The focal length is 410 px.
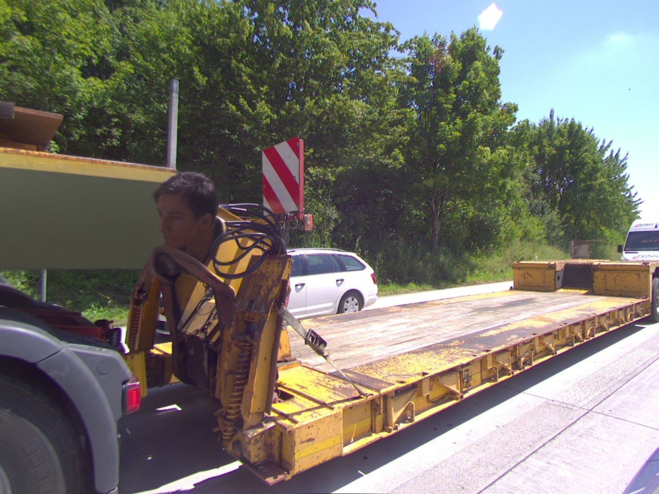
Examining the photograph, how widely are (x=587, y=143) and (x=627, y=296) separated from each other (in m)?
32.0

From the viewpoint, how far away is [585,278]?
9.04 m

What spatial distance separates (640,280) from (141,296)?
28.8 ft

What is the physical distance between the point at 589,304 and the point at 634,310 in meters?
1.11

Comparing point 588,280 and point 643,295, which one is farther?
point 588,280

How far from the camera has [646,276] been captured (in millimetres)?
7699

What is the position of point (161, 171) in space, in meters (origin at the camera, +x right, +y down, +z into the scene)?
(-0.76, -0.33, 1.89)

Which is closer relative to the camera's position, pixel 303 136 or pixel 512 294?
pixel 303 136

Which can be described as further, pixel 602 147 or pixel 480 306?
pixel 602 147

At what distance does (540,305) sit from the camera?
643 centimetres

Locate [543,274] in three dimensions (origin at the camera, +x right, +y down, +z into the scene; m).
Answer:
(4.91, 0.60, 9.20)

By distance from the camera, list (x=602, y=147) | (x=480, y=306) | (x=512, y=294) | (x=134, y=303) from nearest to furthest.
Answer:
1. (x=134, y=303)
2. (x=480, y=306)
3. (x=512, y=294)
4. (x=602, y=147)

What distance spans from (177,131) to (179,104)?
0.15m

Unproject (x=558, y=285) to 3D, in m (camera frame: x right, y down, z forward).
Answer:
(5.15, 0.82, 9.02)

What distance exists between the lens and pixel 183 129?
2.40 meters

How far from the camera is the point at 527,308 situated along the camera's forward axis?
6.05 metres

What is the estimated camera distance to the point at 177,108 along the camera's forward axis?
244 centimetres

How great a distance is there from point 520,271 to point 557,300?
9.03ft

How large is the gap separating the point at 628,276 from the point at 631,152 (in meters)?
37.9

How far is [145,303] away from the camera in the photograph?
388cm

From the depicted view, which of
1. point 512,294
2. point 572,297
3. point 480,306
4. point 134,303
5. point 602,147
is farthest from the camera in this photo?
point 602,147

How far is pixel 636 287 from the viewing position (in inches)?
309

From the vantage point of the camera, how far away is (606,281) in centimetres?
825
